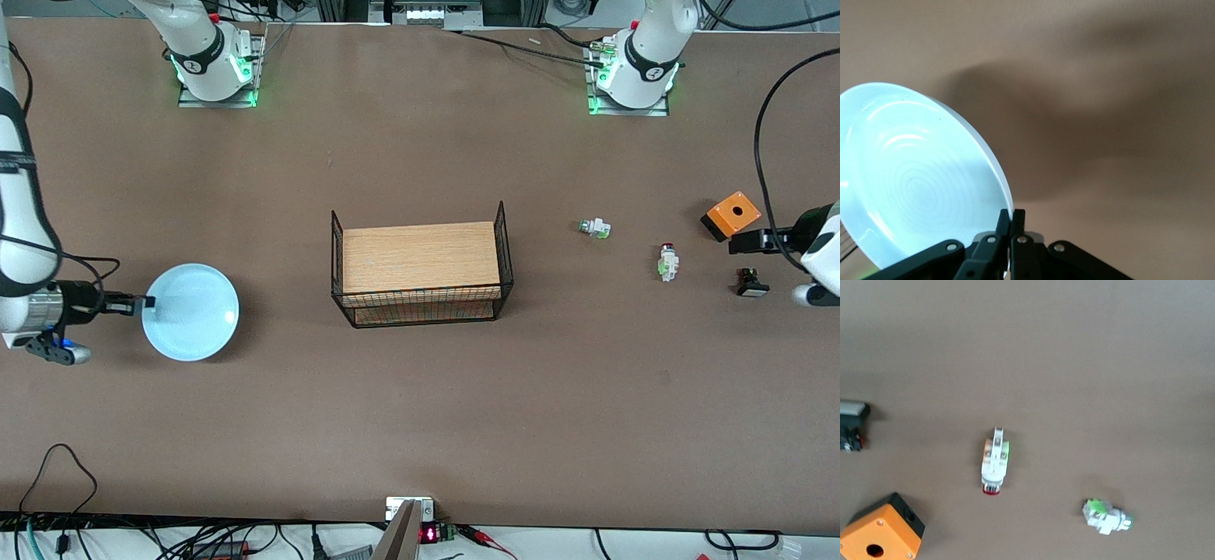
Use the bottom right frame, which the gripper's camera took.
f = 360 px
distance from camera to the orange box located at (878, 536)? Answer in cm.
It's roughly 43.8 cm from the lens.
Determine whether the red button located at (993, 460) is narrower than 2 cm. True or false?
False
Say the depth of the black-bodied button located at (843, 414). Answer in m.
Roughly 0.411 m from the viewpoint.
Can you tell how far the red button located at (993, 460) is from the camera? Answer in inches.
It's about 17.2 in away.
